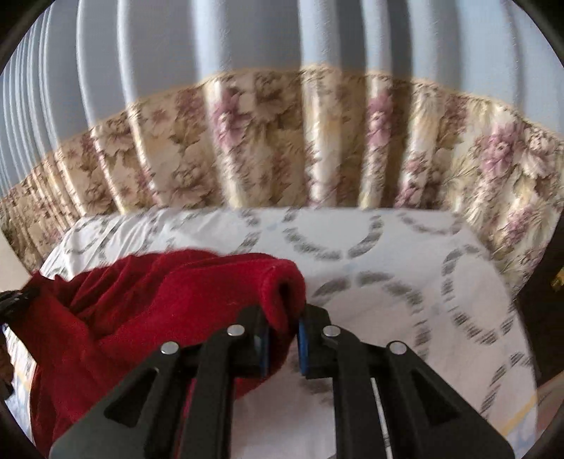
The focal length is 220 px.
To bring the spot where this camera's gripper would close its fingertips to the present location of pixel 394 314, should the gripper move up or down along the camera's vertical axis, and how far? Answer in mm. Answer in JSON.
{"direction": "down", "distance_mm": 59}

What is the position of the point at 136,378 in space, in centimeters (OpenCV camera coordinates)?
(-4.7, 4.7, 4.6)

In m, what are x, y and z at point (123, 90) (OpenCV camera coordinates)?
(-0.450, -0.397, 0.386)

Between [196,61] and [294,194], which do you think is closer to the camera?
[196,61]

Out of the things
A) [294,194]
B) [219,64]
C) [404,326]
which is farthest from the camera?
[294,194]

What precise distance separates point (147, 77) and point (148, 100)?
0.06 meters

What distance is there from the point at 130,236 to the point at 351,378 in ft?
1.50

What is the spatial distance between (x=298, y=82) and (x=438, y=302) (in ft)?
1.66

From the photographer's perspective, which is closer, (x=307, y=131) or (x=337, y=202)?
(x=307, y=131)

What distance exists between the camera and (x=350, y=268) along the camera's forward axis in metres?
0.27

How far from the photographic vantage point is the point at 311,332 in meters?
0.08

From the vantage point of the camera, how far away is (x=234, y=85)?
1.076 ft

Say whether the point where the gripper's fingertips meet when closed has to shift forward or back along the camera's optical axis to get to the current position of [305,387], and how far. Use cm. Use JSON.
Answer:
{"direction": "forward", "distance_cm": 3.6}

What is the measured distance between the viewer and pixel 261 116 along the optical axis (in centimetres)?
41.5

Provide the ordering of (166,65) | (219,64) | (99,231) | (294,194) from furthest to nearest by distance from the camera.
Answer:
1. (294,194)
2. (99,231)
3. (166,65)
4. (219,64)

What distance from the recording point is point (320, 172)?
426 mm

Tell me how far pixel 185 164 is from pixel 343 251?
443 millimetres

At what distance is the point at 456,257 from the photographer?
0.26 metres

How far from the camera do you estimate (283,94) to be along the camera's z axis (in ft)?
1.42

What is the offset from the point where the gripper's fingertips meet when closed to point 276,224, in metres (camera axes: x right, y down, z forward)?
(-0.012, -0.050, 0.231)

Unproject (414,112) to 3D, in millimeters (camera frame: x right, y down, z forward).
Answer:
(266, -240, 329)

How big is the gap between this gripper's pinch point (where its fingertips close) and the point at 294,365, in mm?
109

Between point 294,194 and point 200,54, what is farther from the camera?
point 294,194

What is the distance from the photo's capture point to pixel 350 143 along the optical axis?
1.416 ft

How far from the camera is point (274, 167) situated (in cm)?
52.8

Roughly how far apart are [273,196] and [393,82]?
0.40 metres

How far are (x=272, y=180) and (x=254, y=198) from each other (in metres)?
0.08
